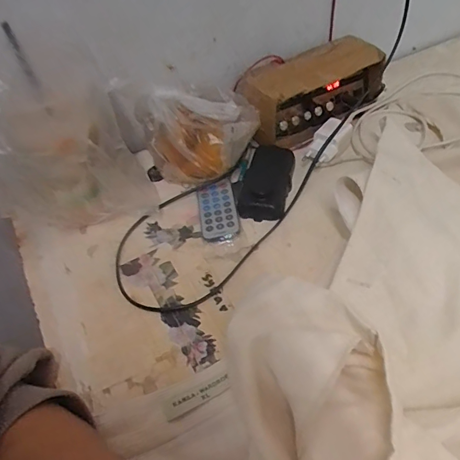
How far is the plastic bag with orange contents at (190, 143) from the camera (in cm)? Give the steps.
Edge pixels: (135, 113), (259, 113)
Actual size across the view ≈ 14.1 cm
Apparent size = 259 - 135 = 124 px
Focal length ≈ 410 px
Distance = focal length × actual size / apparent size = 410 × 14.1 / 124 = 46.6 cm
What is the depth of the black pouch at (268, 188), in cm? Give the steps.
Edge pixels: (264, 145), (264, 220)
Actual size across the view ≈ 8.8 cm
Apparent size = 220 - 145 = 75 px
Distance = focal length × actual size / apparent size = 410 × 8.8 / 75 = 48.1 cm
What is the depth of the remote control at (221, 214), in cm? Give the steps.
Edge pixels: (211, 184), (225, 241)
Actual size across the view ≈ 6.3 cm
Apparent size = √((225 - 211)² + (241 - 184)²) = 59 px
Distance = focal length × actual size / apparent size = 410 × 6.3 / 59 = 43.8 cm
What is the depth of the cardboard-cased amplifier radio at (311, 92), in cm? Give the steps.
Edge pixels: (250, 104), (384, 52)
Actual size across the view ≈ 18.4 cm
Apparent size = √((384 - 250)² + (104 - 52)²) = 144 px
Distance = focal length × actual size / apparent size = 410 × 18.4 / 144 = 52.4 cm
